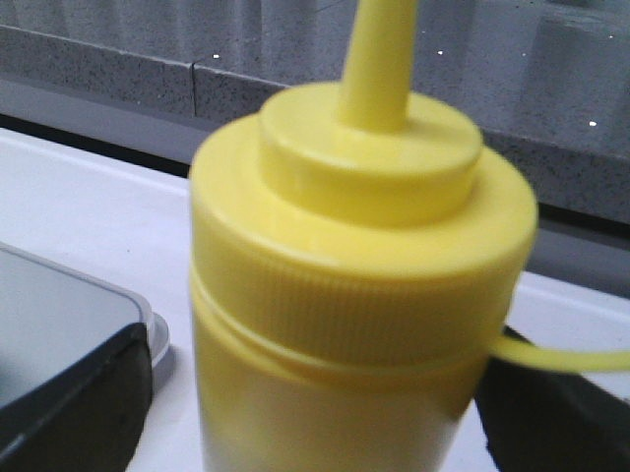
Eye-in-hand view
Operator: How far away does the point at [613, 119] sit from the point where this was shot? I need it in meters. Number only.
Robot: 0.329
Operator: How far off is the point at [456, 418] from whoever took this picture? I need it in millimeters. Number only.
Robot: 96
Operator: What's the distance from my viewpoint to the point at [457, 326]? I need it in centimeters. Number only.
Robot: 7.1
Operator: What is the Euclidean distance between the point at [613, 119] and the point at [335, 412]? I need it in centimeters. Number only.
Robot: 33.7
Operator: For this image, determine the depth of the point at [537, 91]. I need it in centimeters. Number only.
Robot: 36.8
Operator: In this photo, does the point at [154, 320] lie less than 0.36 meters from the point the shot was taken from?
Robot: Yes
